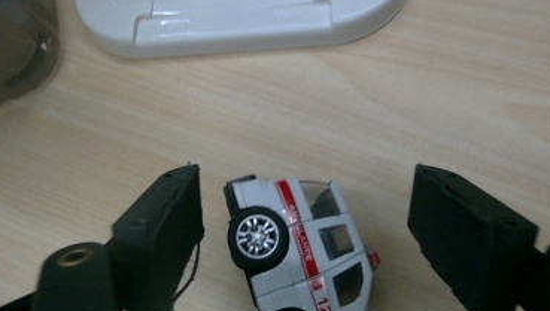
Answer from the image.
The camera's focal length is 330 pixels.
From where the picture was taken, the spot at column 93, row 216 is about 0.145 metres away.
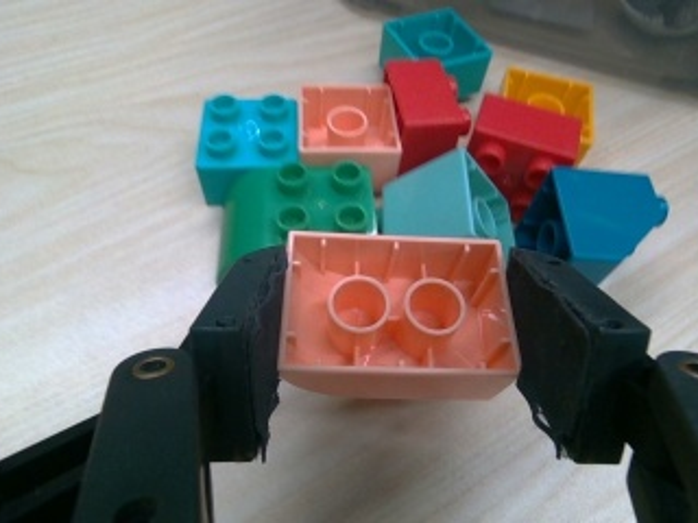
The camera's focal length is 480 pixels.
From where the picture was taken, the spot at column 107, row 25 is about 0.215 metres away.
